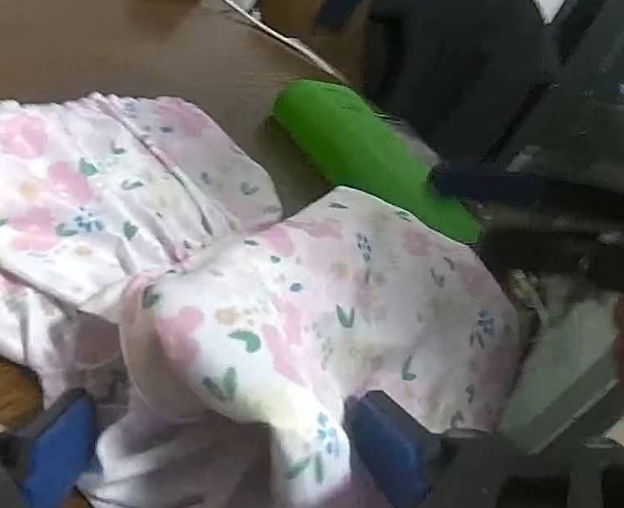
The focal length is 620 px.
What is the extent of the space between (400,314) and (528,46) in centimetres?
75.6

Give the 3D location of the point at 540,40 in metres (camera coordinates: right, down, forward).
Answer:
(0.342, -0.308, 0.815)

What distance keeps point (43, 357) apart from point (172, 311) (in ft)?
0.174

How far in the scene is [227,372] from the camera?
11.9 centimetres

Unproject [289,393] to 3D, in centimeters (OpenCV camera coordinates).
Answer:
(-0.4, 2.8, 11.9)

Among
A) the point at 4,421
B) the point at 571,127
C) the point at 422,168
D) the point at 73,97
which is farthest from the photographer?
the point at 571,127

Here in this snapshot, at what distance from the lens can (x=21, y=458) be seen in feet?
0.309

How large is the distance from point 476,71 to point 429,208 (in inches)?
22.58

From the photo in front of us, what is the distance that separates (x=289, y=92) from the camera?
0.382 meters

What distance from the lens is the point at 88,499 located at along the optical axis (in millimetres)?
131

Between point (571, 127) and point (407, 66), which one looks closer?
point (407, 66)

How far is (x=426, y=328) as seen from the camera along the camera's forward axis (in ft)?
0.631

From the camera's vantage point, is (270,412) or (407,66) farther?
(407,66)

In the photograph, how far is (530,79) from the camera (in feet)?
2.678

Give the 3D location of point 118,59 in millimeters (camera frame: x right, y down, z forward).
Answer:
(-115, -119, 343)

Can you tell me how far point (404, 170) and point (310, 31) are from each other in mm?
659

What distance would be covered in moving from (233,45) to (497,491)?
0.450 m

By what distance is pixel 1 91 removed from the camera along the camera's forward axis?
0.254 meters

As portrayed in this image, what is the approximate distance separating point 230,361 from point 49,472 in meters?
0.042

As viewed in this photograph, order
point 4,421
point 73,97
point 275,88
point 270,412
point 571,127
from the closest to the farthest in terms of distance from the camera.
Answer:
point 270,412, point 4,421, point 73,97, point 275,88, point 571,127

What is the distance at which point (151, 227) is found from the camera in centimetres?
19.3

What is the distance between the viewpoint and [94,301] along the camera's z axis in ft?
0.535

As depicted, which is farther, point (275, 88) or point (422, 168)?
point (275, 88)
